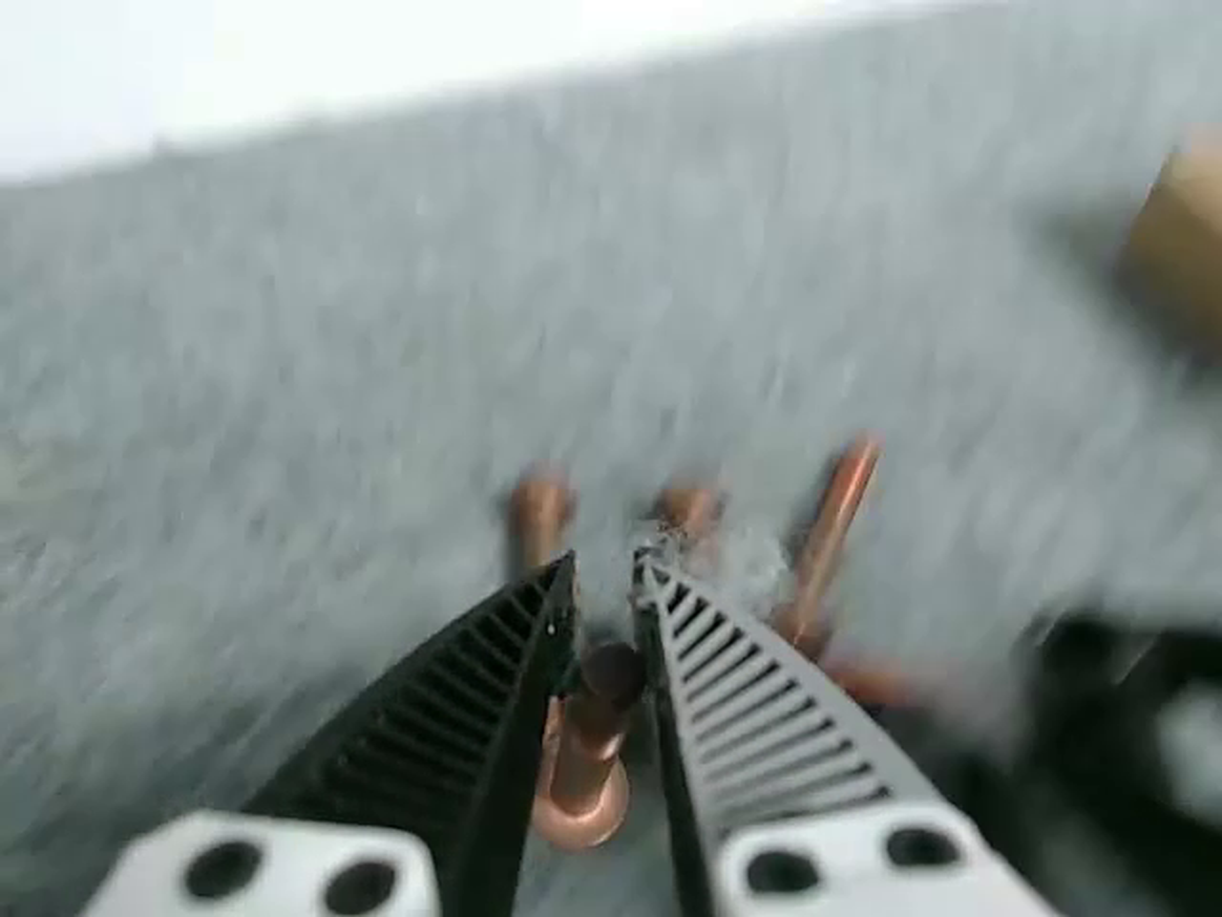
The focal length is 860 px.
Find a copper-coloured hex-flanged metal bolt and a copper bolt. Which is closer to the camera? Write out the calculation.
Copper-coloured hex-flanged metal bolt: pixel (579, 810), depth ~ 19.8 cm
Copper bolt: pixel (541, 505), depth ~ 25.6 cm
Compare the depths: 19.8 < 25.6
Closer: copper-coloured hex-flanged metal bolt
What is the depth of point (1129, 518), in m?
0.259
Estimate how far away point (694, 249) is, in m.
0.346
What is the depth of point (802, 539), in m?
0.255
